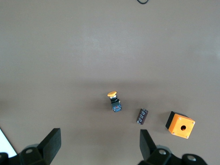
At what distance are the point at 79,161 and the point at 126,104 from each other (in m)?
0.349

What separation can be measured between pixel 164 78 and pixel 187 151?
0.363 meters

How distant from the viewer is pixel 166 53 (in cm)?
54.3

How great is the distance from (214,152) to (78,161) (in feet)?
2.056

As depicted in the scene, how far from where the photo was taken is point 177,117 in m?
0.530

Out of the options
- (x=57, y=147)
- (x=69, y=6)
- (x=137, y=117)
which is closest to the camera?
(x=57, y=147)

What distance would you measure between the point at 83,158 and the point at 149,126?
0.338m

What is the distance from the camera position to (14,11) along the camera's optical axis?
52.0cm

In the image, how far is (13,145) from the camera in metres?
0.606

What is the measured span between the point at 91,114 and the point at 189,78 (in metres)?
0.439

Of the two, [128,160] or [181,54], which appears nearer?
[181,54]

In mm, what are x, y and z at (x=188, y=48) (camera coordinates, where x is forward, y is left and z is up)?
(540, -316, 137)

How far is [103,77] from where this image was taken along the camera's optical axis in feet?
1.831

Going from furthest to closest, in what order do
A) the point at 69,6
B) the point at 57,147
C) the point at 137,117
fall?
1. the point at 137,117
2. the point at 69,6
3. the point at 57,147

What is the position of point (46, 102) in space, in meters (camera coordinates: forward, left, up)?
(0.575, 0.269, -0.086)

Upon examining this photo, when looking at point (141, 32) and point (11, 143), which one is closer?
point (141, 32)

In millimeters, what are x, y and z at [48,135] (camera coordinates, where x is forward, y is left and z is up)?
(132, 61, -52)

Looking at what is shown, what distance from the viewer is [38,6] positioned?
1.696 ft

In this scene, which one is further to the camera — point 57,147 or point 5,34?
point 5,34

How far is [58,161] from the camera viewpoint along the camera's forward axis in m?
0.618

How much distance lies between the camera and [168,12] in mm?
519

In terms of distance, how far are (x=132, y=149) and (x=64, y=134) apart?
31.2 cm

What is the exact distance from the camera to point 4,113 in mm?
583
